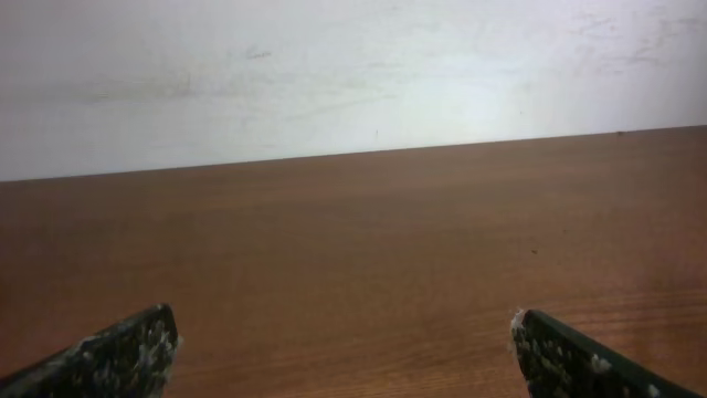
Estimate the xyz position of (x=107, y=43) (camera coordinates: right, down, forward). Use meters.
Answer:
(-0.353, -0.223, 0.508)

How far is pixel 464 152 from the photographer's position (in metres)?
0.630

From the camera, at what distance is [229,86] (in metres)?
0.558

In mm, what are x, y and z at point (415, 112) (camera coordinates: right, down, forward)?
(106, -150, 618)

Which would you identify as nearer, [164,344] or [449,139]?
[164,344]

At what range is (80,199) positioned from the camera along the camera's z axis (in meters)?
0.518

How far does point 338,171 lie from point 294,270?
0.236 metres

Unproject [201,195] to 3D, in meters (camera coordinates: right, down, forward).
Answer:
(-0.222, -0.006, 0.521)

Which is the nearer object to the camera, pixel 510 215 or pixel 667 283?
pixel 667 283

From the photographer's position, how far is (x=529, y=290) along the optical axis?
13.33 inches

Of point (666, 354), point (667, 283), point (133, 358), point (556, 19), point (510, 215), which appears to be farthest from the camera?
point (556, 19)

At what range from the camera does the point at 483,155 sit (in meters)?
0.613

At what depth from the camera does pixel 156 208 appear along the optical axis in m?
0.492

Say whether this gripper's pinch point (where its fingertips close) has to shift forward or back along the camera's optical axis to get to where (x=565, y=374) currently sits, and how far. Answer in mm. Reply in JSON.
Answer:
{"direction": "back", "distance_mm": 17}

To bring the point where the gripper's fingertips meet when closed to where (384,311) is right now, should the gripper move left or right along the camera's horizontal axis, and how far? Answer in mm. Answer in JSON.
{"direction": "right", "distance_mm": 29}

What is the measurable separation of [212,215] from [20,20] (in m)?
0.374

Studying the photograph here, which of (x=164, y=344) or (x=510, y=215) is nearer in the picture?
(x=164, y=344)

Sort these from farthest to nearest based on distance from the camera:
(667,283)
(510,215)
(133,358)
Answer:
(510,215)
(667,283)
(133,358)

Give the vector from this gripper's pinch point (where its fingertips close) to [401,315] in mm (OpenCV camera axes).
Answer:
(43, 69, 222)

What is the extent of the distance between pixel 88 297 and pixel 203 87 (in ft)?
1.120

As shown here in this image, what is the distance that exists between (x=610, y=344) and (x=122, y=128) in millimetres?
681

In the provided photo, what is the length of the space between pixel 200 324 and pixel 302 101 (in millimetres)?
386

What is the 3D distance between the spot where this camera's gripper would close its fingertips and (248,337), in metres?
0.238

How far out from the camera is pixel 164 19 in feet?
1.650

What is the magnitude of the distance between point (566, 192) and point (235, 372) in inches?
18.42

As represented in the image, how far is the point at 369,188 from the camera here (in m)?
0.523

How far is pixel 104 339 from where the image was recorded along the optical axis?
0.070m
